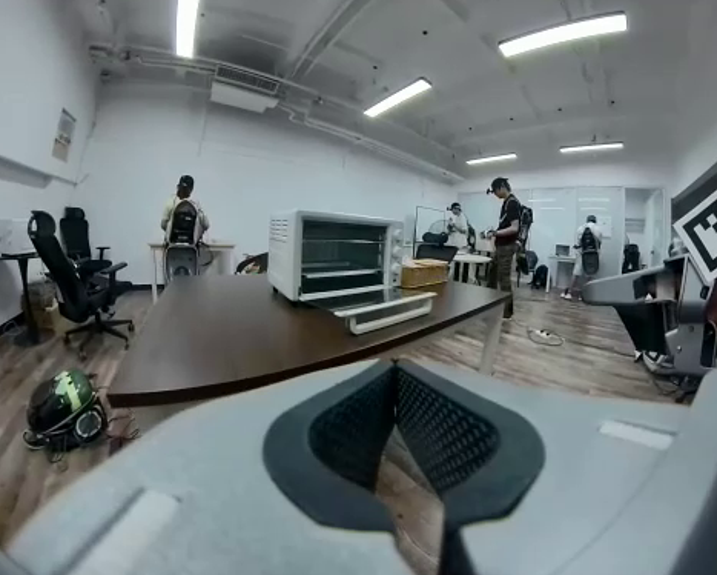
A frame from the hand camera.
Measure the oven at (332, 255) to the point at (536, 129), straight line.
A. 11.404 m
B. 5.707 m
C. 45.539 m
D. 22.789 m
B
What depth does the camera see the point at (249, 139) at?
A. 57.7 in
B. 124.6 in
B
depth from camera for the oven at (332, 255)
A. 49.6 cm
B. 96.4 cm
B
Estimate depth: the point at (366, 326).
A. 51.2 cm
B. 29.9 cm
A
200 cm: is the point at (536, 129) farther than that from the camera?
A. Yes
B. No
A
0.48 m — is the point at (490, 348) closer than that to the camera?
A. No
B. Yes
A
